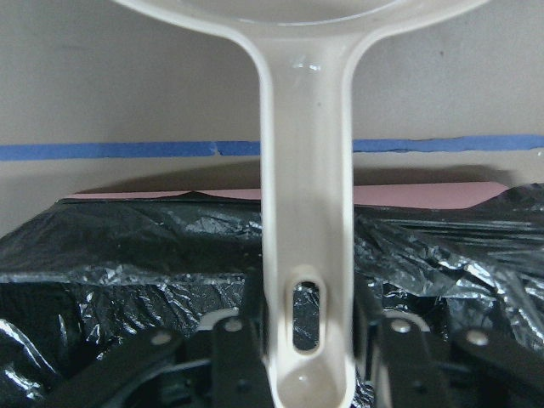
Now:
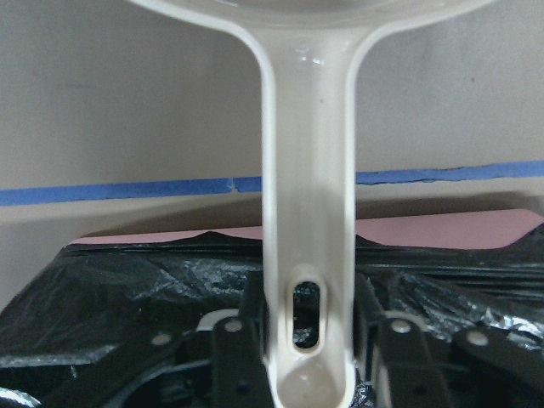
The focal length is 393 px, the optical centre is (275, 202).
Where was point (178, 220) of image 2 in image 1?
[164, 180]
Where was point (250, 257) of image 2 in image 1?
[225, 207]
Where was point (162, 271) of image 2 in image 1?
[144, 216]
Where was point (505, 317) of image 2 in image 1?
[456, 264]
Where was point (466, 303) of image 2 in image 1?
[419, 249]
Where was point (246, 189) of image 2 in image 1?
[228, 152]
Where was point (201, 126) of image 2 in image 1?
[187, 90]
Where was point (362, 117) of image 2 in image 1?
hidden
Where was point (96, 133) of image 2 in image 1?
[89, 94]
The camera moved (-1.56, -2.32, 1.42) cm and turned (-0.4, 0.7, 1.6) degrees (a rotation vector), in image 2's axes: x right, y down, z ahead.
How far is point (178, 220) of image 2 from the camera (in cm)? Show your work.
In image 1: (164, 180)
Lens distortion: small
Without the rotation = (164, 180) rotated by (0.4, -0.7, -1.6) degrees = (158, 180)
Disparity in y = 180 − 220 = -40 px
Pixels from centre = 180 − 202 = -22 px
Depth = (focal length × move down − pixels from centre × move ahead) / disparity = (393 × (-2.32) − (-22) × 1.42) / (-40) = (-911.76 − (-31.24)) / (-40) = -880.52 / (-40) = 22.0 cm
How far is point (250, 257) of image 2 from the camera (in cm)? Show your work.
In image 1: (225, 207)
Lens distortion: small
Without the rotation = (225, 207) rotated by (0.4, -0.7, -1.6) degrees = (220, 206)
Disparity in y = 206 − 257 = -51 px
Pixels from centre = 206 − 202 = 4 px
Depth = (focal length × move down − pixels from centre × move ahead) / disparity = (393 × (-2.32) − 4 × 1.42) / (-51) = (-911.76 − 5.68) / (-51) = -917.44 / (-51) = 18.0 cm
